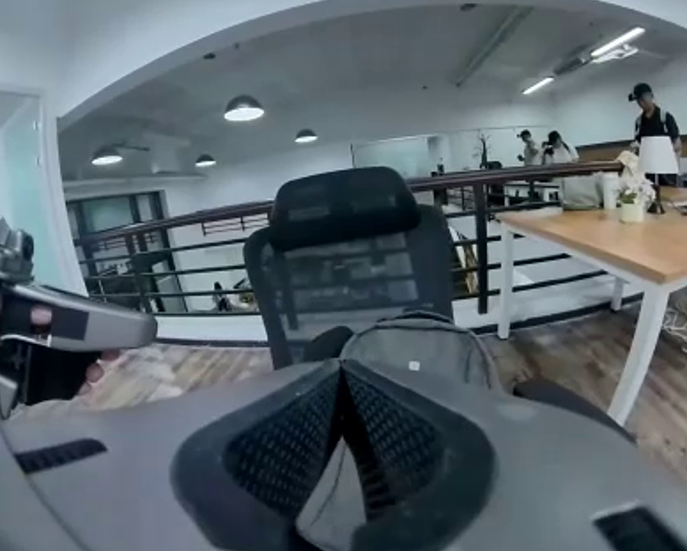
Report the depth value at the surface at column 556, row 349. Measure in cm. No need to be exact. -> I'd estimate 124 cm.
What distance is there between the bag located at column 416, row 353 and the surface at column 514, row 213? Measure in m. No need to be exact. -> Close to 1.15 m.
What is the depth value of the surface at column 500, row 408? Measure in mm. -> Roughly 69 mm from the viewpoint.
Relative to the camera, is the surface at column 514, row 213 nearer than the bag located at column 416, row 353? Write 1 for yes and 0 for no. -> 0
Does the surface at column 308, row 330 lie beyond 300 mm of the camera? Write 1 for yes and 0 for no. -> 1
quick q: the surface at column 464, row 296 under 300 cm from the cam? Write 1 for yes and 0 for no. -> 1
